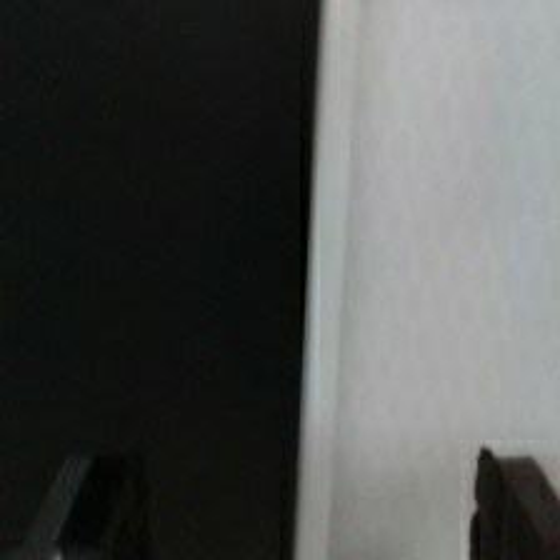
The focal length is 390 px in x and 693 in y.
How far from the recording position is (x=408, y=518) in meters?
0.12

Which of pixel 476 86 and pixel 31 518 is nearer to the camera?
pixel 476 86

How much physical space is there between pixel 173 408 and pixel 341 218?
62mm

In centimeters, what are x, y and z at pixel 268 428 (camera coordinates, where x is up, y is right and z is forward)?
(-2.7, -0.5, 12.4)

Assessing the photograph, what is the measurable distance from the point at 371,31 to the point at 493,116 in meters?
0.04

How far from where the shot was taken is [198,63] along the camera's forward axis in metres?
0.11

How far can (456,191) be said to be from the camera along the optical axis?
110 millimetres

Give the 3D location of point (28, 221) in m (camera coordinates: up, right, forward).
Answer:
(0.009, -0.077, 0.120)

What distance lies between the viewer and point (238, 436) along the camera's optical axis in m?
0.12

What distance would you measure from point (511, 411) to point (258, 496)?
0.08 meters

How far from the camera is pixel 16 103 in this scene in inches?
4.53

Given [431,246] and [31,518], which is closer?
[431,246]

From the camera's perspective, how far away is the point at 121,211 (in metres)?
0.12

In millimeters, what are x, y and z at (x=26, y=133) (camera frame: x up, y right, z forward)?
(23, -76, 116)

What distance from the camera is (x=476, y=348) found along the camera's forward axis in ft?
0.38

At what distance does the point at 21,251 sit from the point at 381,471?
0.382ft

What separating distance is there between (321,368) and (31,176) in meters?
0.09

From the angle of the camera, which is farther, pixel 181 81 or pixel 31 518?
pixel 31 518

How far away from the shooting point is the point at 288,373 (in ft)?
0.40

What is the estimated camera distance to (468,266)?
0.11 metres

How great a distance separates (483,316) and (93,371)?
0.12 metres
